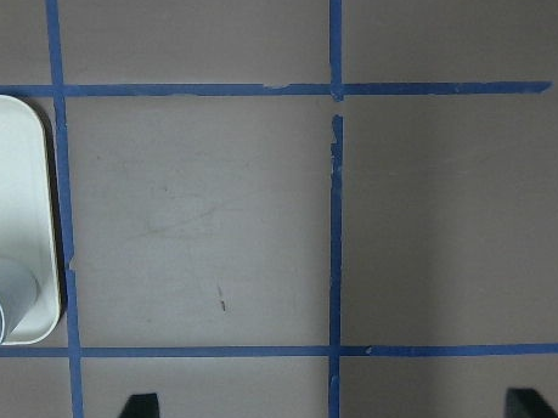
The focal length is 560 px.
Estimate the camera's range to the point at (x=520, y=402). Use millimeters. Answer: That's 137 mm.
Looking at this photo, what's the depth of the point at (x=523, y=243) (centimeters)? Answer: Approximately 50.7 cm.
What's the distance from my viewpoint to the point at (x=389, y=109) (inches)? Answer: I'd estimate 19.2 in.
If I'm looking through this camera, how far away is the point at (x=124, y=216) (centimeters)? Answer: Close to 50.6 cm.
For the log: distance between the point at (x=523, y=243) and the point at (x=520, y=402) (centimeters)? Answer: 40.5 cm
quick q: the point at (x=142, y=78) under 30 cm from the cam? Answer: No
